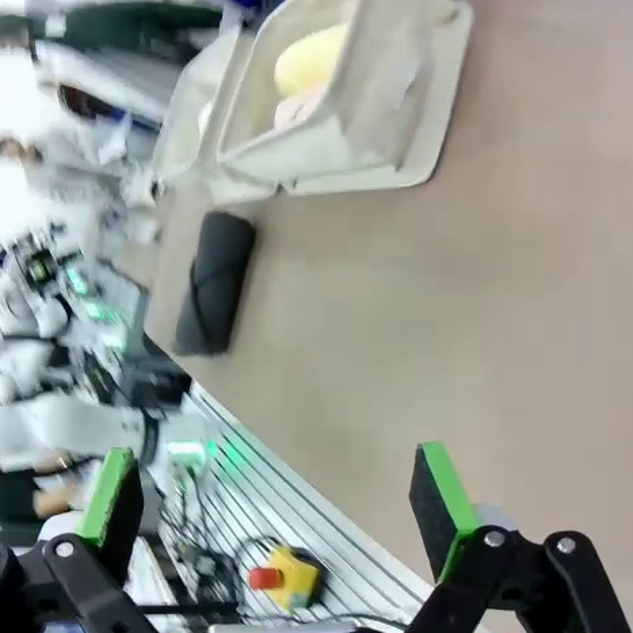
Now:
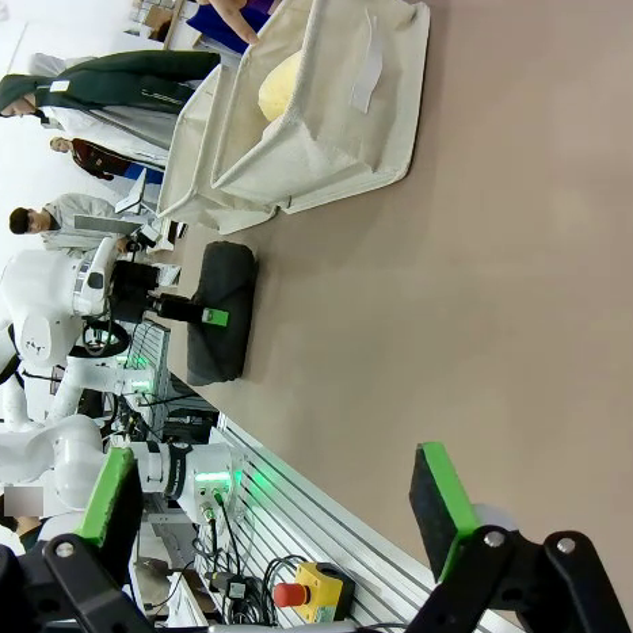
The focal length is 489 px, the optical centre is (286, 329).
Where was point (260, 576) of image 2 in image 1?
[230, 553]
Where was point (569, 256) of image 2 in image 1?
[595, 298]
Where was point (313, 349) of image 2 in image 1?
[310, 339]
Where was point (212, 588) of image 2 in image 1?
[178, 560]
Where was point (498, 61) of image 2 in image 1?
[542, 80]
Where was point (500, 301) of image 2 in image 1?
[518, 328]
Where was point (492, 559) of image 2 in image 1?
on the gripper
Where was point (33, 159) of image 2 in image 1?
[18, 99]
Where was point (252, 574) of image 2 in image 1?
[221, 549]
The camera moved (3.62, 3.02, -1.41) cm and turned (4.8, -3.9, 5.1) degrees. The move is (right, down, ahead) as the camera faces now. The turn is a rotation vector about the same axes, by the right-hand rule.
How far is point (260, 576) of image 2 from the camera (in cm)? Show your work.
Same point in image 1: (230, 553)
Lens distortion: too large to triangulate
Estimated depth ≈ 88.4 cm
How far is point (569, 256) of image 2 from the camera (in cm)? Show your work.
Same point in image 1: (595, 298)
Lens distortion: too large to triangulate
Estimated depth ≈ 27.6 cm
